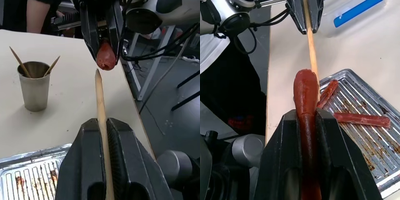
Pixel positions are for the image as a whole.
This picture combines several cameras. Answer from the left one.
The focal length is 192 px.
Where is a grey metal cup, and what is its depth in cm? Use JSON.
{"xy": [34, 90], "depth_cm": 35.4}
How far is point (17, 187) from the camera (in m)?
0.256
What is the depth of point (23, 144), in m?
0.319
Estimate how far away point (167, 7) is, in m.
0.303
